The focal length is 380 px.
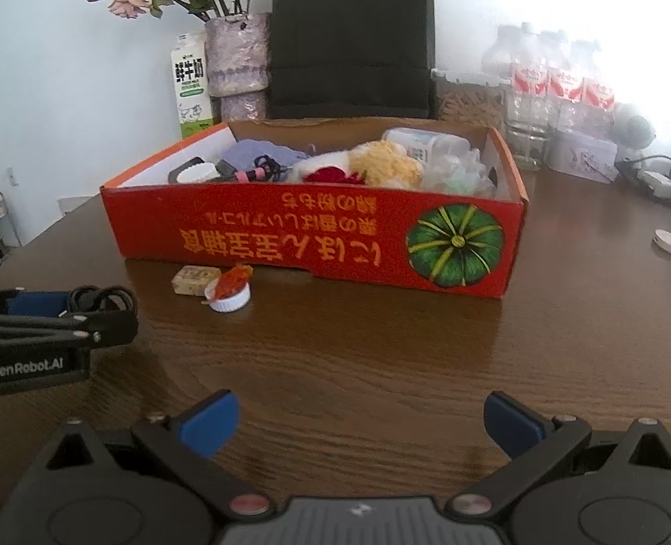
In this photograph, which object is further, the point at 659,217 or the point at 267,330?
the point at 659,217

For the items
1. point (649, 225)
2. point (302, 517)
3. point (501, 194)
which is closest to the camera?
point (302, 517)

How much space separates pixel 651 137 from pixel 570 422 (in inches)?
25.45

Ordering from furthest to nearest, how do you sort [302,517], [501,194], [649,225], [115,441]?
[649,225] → [501,194] → [115,441] → [302,517]

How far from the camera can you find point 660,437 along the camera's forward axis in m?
0.06

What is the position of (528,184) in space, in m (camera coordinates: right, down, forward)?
(0.239, -0.114, 0.421)

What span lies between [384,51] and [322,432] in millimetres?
522

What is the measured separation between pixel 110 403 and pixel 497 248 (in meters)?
0.24

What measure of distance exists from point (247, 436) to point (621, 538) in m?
0.16

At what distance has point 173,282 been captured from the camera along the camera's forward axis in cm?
25.6

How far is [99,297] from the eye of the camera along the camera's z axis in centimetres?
20.0

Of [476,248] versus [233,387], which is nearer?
[233,387]

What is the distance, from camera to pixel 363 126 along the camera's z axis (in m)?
0.41

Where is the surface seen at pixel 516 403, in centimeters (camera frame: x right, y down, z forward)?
(5.9, 4.2, 10.8)

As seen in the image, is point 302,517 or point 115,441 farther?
point 115,441

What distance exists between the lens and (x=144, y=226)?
0.926 ft

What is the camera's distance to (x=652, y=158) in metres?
0.47

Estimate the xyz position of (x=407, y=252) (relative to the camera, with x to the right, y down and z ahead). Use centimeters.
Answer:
(4.4, -1.3, 23.1)

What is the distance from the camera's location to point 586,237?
304 millimetres

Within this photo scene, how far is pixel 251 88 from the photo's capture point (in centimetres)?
58.4

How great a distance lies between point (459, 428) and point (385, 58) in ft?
1.69

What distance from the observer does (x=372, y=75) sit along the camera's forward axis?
515 mm

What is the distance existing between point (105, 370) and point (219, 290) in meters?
0.09
